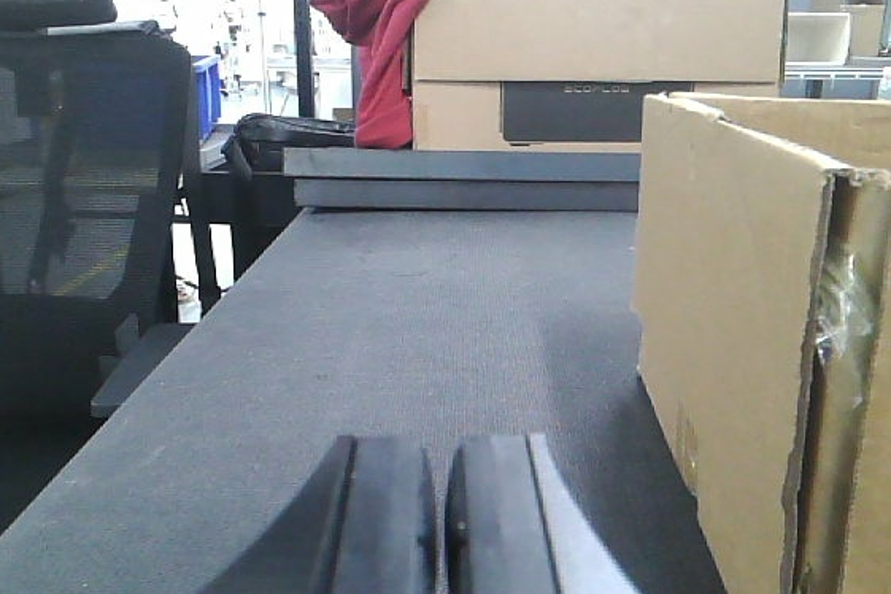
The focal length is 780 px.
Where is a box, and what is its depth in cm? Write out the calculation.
Position in the image: (531, 64)
Endpoints: (412, 63), (782, 63)
Size in the image = 782 - 412 = 370 px
Real size ~ 43.3 cm
Distance = focal length * real size / size in the image = 780 * 43.3 / 370 = 91.3 cm
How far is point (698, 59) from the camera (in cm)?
93.2
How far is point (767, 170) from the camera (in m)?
0.262
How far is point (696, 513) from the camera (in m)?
0.392
